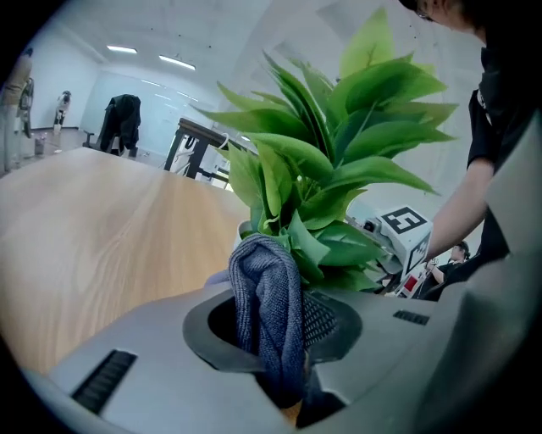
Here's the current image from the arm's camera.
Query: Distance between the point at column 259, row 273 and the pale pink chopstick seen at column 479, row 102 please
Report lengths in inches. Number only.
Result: Not visible.
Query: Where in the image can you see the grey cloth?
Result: column 269, row 309
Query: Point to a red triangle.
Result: Red triangle not found.
